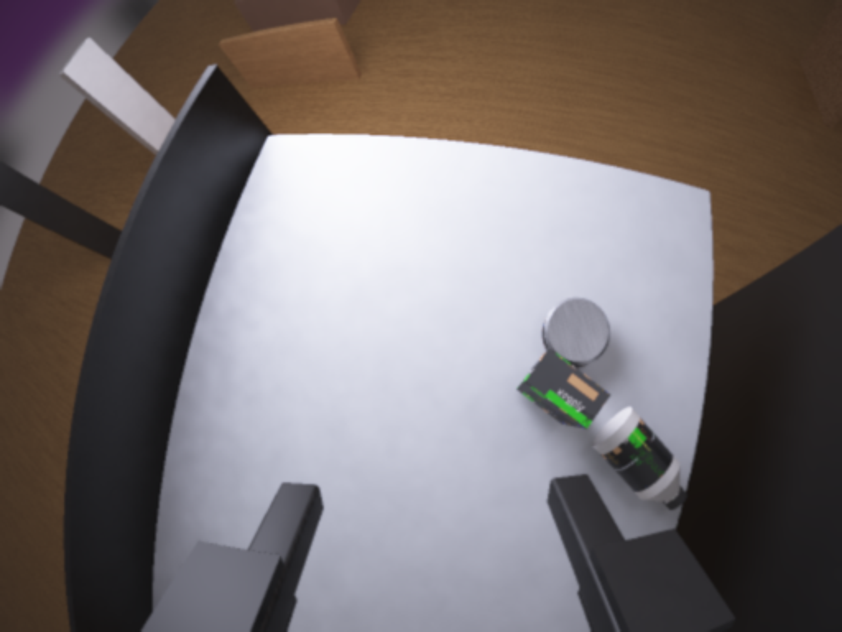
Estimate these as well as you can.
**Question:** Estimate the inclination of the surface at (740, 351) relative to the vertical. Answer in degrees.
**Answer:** 0

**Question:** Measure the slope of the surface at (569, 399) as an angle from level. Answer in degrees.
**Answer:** 0

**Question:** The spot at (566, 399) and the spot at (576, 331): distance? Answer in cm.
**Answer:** 14.4

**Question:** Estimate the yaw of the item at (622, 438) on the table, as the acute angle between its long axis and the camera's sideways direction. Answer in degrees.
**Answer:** 49

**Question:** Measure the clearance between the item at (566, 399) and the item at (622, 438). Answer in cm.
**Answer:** 4.3

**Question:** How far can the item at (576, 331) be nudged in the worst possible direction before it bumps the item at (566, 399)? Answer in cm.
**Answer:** 2.0

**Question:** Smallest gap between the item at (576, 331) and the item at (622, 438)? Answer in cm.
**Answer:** 7.2

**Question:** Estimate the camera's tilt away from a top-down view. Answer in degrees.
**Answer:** 17

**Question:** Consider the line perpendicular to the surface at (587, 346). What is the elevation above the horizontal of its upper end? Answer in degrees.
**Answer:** 90

